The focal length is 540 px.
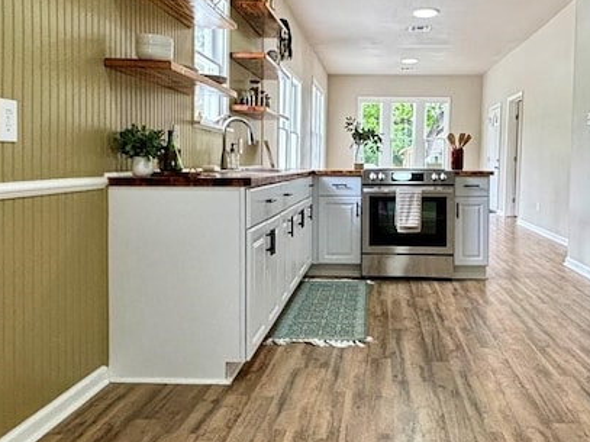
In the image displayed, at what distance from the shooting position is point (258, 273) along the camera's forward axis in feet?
8.12

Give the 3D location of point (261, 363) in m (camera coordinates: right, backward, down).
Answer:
(-0.14, -2.53, 0.64)

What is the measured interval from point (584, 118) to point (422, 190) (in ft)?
4.92

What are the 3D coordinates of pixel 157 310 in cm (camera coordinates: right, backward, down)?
(-55, -233, 36)

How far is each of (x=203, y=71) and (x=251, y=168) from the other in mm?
939

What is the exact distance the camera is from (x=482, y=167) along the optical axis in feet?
35.4

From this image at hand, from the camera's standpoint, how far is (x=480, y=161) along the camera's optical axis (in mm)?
10759

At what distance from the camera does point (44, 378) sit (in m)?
1.95

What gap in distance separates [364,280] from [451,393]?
82.5 inches

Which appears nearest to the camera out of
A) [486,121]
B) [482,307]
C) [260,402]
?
[260,402]

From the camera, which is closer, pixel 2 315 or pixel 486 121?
pixel 2 315

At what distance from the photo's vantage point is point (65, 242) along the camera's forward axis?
203 centimetres

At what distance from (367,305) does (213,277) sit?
1474 mm

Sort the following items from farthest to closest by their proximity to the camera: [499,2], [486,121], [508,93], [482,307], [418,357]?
[486,121]
[508,93]
[499,2]
[482,307]
[418,357]

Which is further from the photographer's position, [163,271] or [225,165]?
[225,165]

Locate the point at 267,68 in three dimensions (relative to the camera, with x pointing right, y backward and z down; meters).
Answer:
(-0.21, -4.30, -1.21)

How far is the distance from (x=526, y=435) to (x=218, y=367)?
3.99ft

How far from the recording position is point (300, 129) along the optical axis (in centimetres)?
742

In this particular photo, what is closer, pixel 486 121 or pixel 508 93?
pixel 508 93

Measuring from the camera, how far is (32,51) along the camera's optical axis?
1.78 m

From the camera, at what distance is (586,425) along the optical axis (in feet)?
5.96

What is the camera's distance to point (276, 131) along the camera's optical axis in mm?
5485

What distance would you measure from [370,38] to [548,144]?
117 inches
